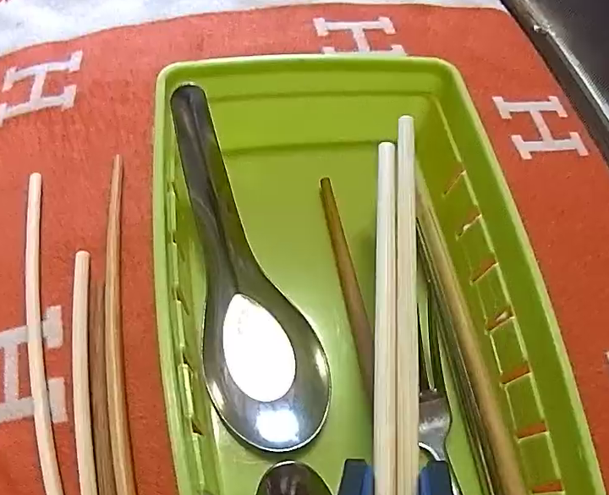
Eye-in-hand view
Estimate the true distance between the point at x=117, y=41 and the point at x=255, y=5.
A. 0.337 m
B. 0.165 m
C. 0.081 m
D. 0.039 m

C.

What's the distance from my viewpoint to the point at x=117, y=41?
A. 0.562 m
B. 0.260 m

B.

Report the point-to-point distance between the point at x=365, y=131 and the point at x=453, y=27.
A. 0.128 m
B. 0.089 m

A.

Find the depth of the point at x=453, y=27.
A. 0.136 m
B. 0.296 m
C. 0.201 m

B.

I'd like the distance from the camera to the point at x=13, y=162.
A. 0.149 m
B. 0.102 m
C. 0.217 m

C.

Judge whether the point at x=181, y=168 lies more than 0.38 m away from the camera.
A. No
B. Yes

A.

